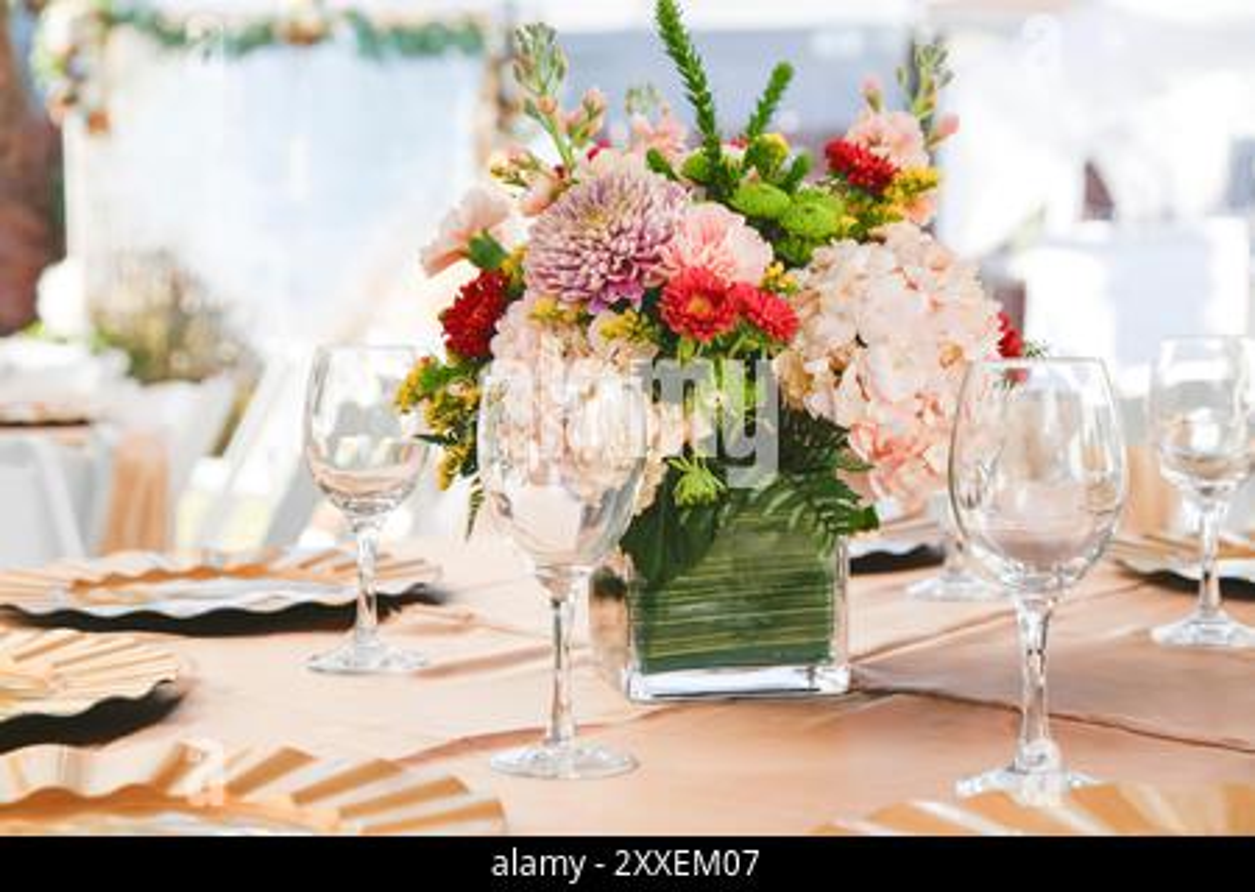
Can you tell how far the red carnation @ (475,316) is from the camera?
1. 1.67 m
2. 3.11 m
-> 1.
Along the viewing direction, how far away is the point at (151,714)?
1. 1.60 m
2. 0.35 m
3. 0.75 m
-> 1.
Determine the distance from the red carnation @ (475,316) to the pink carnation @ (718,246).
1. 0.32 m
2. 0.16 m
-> 2.
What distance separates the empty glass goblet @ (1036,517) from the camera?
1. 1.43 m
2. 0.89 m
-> 1.
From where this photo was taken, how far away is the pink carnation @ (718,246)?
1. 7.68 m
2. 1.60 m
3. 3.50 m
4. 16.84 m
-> 2.
